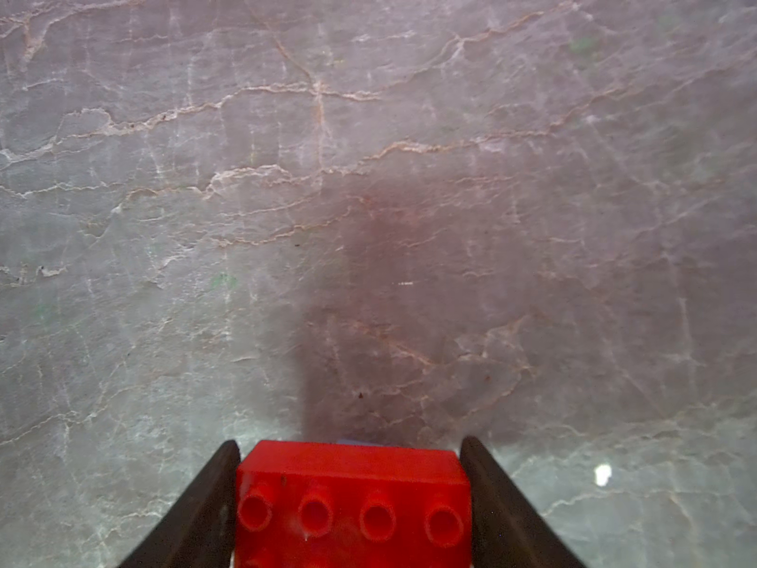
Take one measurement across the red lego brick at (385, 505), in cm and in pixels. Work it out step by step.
Real size ~ 5.7 cm
Edges: (237, 505), (470, 505)
Size in the image = 470 - 237 = 233 px
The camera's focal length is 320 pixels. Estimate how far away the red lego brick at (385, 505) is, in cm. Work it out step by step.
Depth = focal length * real size / size in the image = 320 * 5.7 / 233 = 7.8 cm
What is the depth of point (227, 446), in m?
0.090
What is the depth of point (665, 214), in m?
0.129
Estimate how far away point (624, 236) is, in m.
0.129
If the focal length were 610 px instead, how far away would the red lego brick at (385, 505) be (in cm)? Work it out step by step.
Depth = focal length * real size / size in the image = 610 * 5.7 / 233 = 14.9 cm
